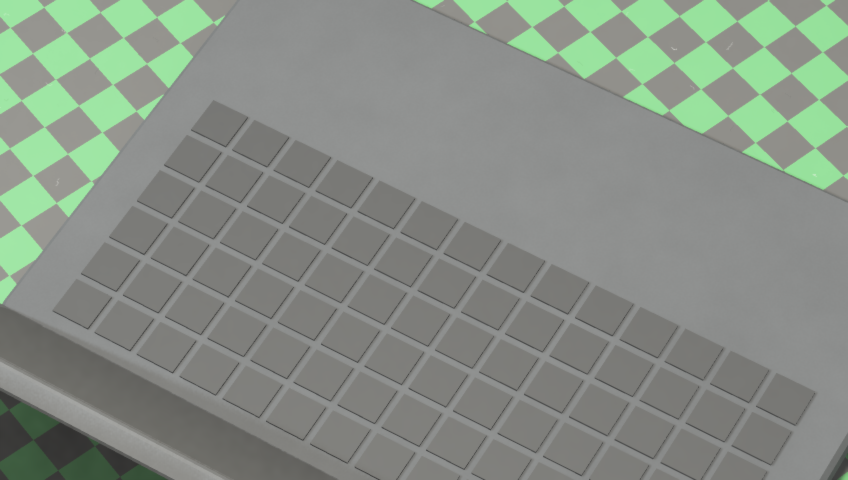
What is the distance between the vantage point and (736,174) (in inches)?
48.04

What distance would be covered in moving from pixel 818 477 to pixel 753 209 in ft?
0.384

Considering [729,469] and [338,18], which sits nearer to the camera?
[729,469]

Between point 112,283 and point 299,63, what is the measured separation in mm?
122

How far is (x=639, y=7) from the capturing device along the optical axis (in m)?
1.280

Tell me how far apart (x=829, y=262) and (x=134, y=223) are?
0.865 feet

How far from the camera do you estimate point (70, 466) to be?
1.173 m

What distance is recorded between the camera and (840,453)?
1155mm

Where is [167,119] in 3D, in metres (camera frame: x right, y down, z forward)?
(-0.100, -0.047, 1.242)

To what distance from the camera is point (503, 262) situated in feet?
3.939

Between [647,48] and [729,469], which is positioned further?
[647,48]

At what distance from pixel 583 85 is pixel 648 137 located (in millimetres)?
35

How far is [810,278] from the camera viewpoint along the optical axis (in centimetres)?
119.4

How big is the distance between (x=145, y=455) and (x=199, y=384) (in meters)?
0.198

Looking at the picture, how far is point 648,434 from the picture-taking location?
45.62 inches

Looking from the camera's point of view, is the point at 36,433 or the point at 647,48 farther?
the point at 647,48

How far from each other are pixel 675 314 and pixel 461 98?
5.02 inches

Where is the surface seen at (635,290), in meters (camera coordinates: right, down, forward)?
(0.079, 0.019, 1.193)

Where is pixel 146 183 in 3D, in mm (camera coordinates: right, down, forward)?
(-107, -22, 1226)

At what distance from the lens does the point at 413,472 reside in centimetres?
115.3

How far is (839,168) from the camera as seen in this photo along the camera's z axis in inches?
48.61
